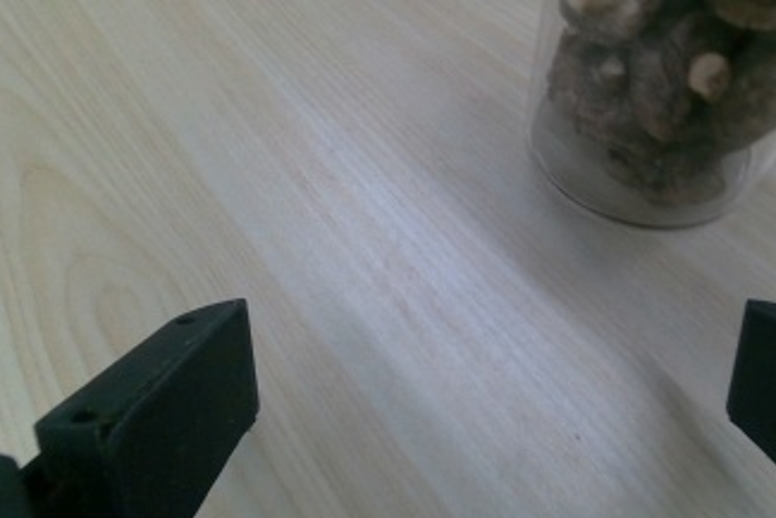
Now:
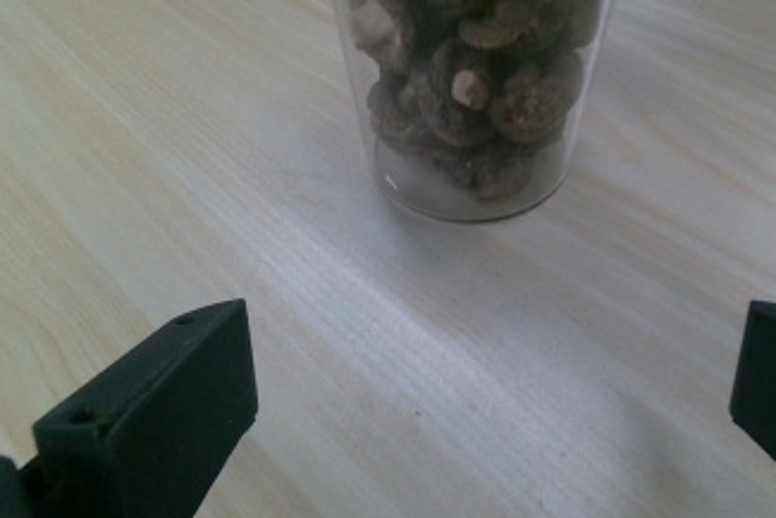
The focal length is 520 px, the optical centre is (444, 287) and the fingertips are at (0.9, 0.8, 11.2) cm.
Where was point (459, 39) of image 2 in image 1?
[709, 15]
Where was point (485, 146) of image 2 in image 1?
[683, 144]
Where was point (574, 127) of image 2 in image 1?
out of view
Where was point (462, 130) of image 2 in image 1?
[682, 123]
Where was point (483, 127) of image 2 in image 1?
[697, 123]
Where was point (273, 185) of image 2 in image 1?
[420, 154]
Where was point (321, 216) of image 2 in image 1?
[472, 196]
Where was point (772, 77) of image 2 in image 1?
out of view
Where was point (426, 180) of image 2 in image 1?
[590, 171]
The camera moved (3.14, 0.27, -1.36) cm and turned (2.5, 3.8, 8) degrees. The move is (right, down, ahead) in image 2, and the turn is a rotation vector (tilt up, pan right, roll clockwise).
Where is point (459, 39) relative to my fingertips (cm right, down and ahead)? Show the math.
In image 1: (709, 15)
Lens distortion: small
Corrected for the turn = (709, 15) rotated by (-2.5, -3.8, -8) degrees = (625, 20)
Disparity in x = 625 - 459 = 166 px
Pixels from centre = 625 - 444 = 181 px
Depth = (focal length * move right - pixels from centre * move ahead) / disparity = (520 * 3.14 - 181 * (-1.36)) / 166 = (1632.8 - (-246.16)) / 166 = 1878.96 / 166 = 11.3 cm
Right of the camera = (x - centre x) * depth / focal length = (459 - 444) * 11.3 / 520 = 0.3 cm
Down from the camera = (y - centre y) * depth / focal length = (39 - 287) * 11.3 / 520 = -5.4 cm
From the fingertips = (right, down, depth) - fingertips = (0.3, -5.4, 11.3) - (0.9, 0.8, 11.2) = (-0.6, -6.2, 0.1) cm
If I closed now, would that point be between the fingertips? no
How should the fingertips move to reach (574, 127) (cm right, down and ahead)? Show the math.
In image 1: out of view, so can't triangulate
Estimated depth ~ 13.8 cm
Right of the camera = (x - centre x) * depth / focal length = (574 - 444) * 13.8 / 520 = 3.5 cm
Down from the camera = (y - centre y) * depth / focal length = (127 - 287) * 13.8 / 520 = -4.2 cm
From the fingertips = (right, down, depth) - fingertips = (3.5, -4.2, 13.8) - (0.9, 0.8, 11.2) = (2.6, -5.0, 2.6) cm
If I closed now, would that point be between the fingertips? no
